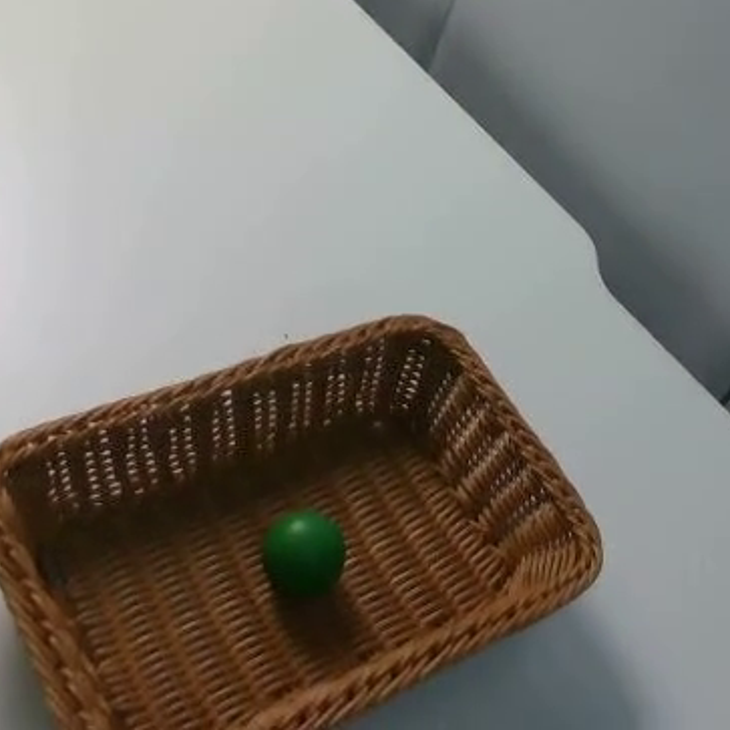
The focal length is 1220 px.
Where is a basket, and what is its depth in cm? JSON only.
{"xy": [545, 487], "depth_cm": 68.1}
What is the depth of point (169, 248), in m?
0.803
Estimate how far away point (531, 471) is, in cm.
68.8
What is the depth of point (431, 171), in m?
0.932
